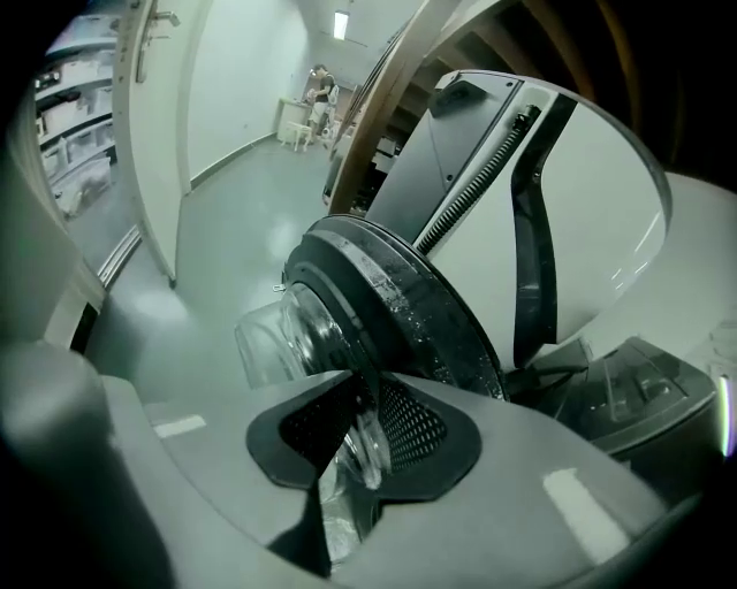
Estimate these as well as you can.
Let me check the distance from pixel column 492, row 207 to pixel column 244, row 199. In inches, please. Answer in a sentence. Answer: Pixel column 492, row 207 and pixel column 244, row 199 sit about 61.3 inches from each other.
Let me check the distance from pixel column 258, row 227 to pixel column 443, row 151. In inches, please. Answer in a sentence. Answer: Pixel column 258, row 227 and pixel column 443, row 151 sit about 44.4 inches from each other.
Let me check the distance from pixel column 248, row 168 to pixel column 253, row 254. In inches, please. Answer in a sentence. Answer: Pixel column 248, row 168 and pixel column 253, row 254 sit about 53.4 inches from each other.
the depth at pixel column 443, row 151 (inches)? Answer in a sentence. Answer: Pixel column 443, row 151 has a depth from the camera of 12.1 inches.
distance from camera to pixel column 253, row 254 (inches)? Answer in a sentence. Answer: The z-distance from the camera to pixel column 253, row 254 is 33.9 inches.
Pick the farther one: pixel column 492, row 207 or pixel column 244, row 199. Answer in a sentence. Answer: Between pixel column 492, row 207 and pixel column 244, row 199, the one lying at greater depth is pixel column 244, row 199.
